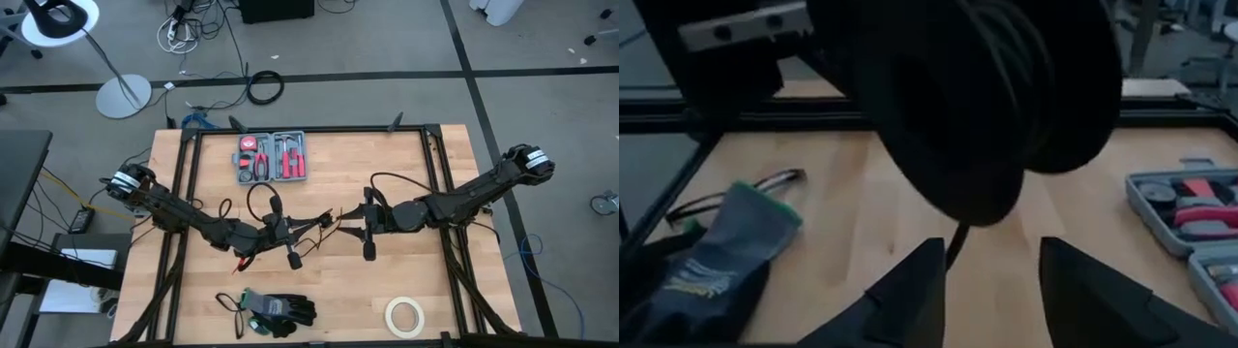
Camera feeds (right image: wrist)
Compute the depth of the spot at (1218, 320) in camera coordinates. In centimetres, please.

33.6 cm

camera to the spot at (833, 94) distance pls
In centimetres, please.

69.8 cm

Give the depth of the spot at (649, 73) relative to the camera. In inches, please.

111.9 in

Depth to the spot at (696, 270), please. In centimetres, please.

36.1 cm

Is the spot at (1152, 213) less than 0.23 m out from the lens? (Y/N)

N

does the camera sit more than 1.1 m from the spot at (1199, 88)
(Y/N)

Y

